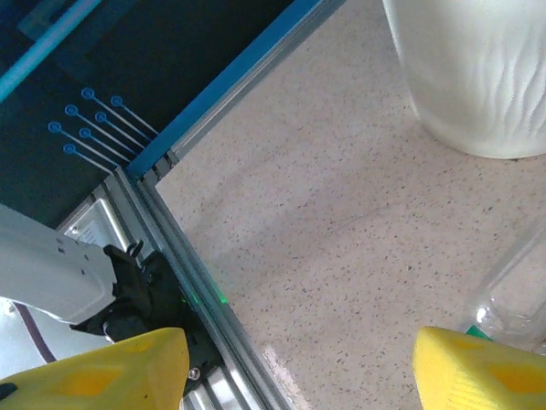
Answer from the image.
If I wanted my jaws lined up with the bin located at column 494, row 63, how far would I slide sideways? Right: 15 centimeters.
Ignoring left-right and up-down, how far ahead of the fingers along the gripper's pointing direction is the bin located at column 494, row 63? 22 centimeters.
How far is the bin located at column 494, row 63 from the tool's pointing line, up or down, in the wrist camera image? Up: 5 centimeters.
